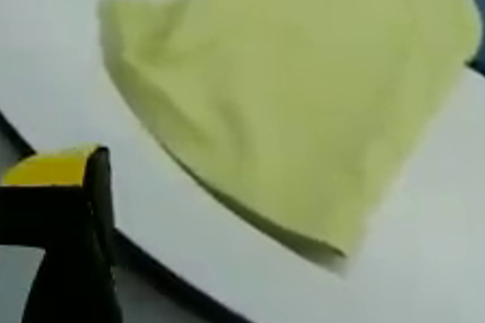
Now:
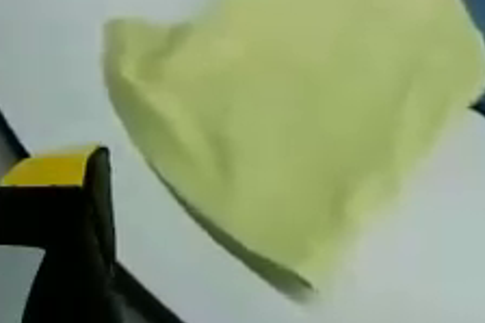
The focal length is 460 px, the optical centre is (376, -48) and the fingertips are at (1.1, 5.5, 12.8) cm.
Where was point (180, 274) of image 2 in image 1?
[202, 247]
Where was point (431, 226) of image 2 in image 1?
[442, 185]
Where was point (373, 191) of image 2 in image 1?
[385, 156]
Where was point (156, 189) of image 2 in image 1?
[172, 170]
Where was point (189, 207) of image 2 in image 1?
[207, 184]
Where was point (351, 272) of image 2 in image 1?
[373, 238]
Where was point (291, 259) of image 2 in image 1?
[314, 228]
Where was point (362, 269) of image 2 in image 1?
[383, 235]
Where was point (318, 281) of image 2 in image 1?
[345, 248]
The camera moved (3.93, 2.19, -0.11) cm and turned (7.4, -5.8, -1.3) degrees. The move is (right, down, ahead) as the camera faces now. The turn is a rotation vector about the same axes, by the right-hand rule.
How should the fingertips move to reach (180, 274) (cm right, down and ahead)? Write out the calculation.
In image 1: (202, 247)
Lens distortion: too large to triangulate
Depth by eye ≈ 22.7 cm
Right of the camera ≈ -12.9 cm
Down from the camera ≈ 21.2 cm
Offset = (right, down, depth) - fingertips = (-12.9, 21.2, 22.7) - (1.1, 5.5, 12.8) = (-14.0, 15.7, 9.9) cm
Between the fingers? no
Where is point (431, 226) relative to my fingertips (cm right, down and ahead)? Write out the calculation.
In image 1: (442, 185)
Lens distortion: noticeable, but triangulation still works here
Corrected for the turn = (442, 185) rotated by (-7.4, 5.8, 1.3) degrees = (491, 274)
Disparity in x = 491 - 431 = 60 px
Pixels from centre = 491 - 376 = 115 px
Depth = (focal length × move right - pixels from centre × move ahead) / disparity = (460 × 3.93 - 115 × (-0.11)) / 60 = (1807.8 - (-12.65)) / 60 = 1820.45 / 60 = 30.3 cm
Right of the camera ≈ 4.2 cm
Down from the camera ≈ 20.8 cm
Offset = (right, down, depth) - fingertips = (4.2, 20.8, 30.3) - (1.1, 5.5, 12.8) = (3.1, 15.3, 17.5) cm
Between the fingers? no
